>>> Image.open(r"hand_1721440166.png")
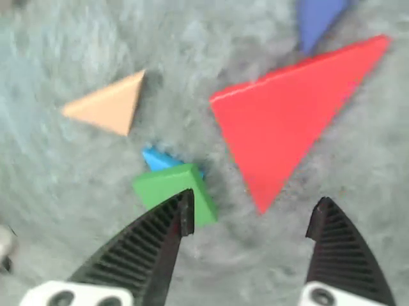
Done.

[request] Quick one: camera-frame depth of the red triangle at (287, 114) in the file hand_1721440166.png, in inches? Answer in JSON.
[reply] {"result_in": 4.9}
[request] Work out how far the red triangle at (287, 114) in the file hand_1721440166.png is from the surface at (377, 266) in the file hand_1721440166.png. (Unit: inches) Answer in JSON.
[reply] {"result_in": 2.6}
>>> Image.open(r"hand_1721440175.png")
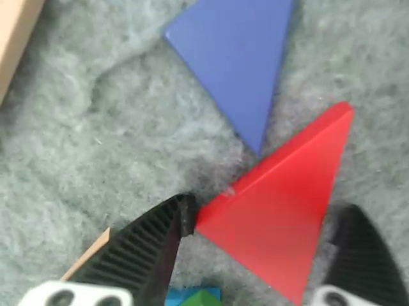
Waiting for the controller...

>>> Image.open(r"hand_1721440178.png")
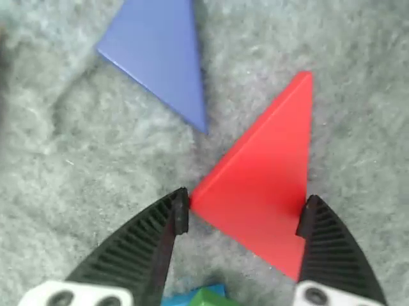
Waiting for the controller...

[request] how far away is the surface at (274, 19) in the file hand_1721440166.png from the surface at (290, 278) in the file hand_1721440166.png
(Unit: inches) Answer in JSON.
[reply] {"result_in": 5.9}
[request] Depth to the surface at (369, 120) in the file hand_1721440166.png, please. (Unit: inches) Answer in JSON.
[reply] {"result_in": 4.8}
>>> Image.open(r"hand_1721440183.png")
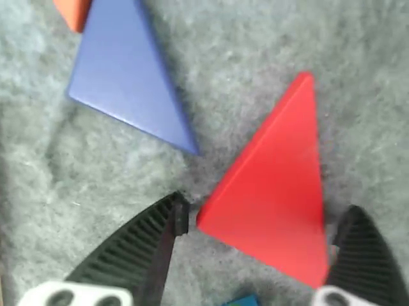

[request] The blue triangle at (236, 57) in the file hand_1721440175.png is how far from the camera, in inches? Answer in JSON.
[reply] {"result_in": 3.2}
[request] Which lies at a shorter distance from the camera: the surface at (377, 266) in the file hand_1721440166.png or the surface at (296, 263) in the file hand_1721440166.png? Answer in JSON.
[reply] {"result": "surface at (377, 266) in the file hand_1721440166.png"}
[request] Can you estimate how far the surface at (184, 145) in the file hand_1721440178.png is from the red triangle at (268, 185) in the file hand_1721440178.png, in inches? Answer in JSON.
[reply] {"result_in": 1.4}
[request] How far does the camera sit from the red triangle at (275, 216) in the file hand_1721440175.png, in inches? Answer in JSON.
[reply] {"result_in": 4.2}
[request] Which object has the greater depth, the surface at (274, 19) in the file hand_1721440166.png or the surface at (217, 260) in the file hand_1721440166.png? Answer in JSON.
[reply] {"result": "surface at (217, 260) in the file hand_1721440166.png"}
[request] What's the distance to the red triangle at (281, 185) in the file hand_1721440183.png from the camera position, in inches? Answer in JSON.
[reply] {"result_in": 4.1}
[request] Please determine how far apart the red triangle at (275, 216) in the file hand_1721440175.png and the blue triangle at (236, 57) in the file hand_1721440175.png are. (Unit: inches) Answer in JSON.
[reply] {"result_in": 2.3}
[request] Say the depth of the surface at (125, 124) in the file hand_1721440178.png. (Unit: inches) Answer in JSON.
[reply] {"result_in": 4.4}
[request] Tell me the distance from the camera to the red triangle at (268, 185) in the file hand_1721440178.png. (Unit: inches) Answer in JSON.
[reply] {"result_in": 4.3}
